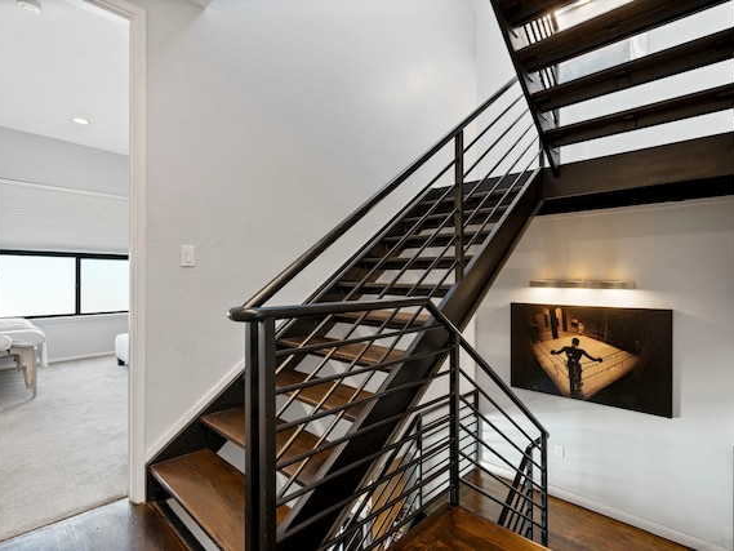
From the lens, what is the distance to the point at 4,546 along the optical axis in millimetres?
1567

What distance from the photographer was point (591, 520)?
11.0 ft

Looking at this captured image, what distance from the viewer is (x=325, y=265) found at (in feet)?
9.08

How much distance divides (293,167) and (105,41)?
187 cm

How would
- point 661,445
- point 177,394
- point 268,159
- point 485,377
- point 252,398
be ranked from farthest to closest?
point 485,377 > point 661,445 > point 268,159 > point 177,394 > point 252,398

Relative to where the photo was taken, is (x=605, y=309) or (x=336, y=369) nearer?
(x=336, y=369)

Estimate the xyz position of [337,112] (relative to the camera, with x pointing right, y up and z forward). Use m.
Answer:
(-0.22, 1.21, 2.89)

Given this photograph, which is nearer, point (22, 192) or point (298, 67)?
point (298, 67)

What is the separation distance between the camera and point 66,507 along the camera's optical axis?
183 cm

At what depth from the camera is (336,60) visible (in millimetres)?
2887

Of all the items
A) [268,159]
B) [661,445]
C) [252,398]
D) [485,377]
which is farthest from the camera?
[485,377]

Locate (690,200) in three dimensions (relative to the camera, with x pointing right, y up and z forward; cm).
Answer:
(251, 58, 305)

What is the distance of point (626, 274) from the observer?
3321 millimetres

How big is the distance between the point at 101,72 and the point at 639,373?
5226mm

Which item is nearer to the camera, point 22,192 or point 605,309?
point 605,309

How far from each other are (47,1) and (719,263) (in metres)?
5.02

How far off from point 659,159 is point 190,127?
2.70 m

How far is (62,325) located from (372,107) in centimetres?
500

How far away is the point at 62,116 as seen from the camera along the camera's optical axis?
4.29 metres

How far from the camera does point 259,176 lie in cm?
242

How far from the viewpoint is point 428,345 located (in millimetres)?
1809

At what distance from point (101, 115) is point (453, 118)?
382cm

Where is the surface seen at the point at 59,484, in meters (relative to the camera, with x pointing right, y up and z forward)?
(-1.61, -1.10, 2.04)
